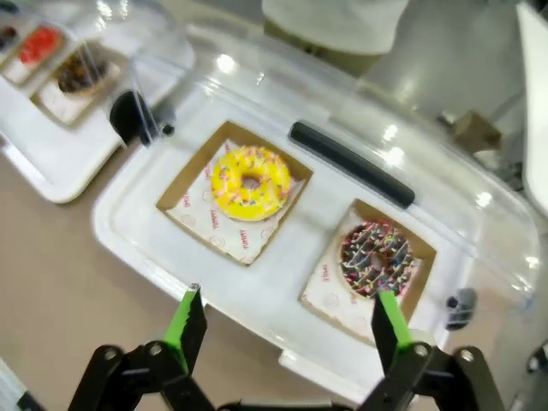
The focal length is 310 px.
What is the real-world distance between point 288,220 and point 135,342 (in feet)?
0.776

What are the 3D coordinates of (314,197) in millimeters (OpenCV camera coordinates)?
(46, -19, 391)

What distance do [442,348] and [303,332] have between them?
18.1 centimetres

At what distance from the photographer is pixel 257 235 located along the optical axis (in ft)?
1.184

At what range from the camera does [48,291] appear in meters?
0.315

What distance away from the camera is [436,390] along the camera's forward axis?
0.084m

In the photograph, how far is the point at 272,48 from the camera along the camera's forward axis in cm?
25.1

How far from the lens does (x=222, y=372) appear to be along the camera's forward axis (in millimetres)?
319

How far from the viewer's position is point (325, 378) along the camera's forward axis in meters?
0.307

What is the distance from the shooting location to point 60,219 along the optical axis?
13.60 inches

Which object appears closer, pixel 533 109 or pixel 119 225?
pixel 119 225

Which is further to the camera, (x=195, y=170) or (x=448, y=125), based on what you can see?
(x=448, y=125)

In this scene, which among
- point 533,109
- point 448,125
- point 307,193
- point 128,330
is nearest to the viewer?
point 128,330

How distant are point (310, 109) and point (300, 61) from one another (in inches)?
2.68

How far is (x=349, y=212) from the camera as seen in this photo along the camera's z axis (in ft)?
1.211

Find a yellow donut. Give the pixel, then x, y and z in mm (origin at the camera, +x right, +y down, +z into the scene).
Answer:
(250,181), at (-34, -37, 376)

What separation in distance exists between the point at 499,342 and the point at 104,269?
1.893ft

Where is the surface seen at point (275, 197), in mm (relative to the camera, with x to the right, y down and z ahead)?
(-3, -17, 350)

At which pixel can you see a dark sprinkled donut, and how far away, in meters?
(377, 258), 0.339 meters
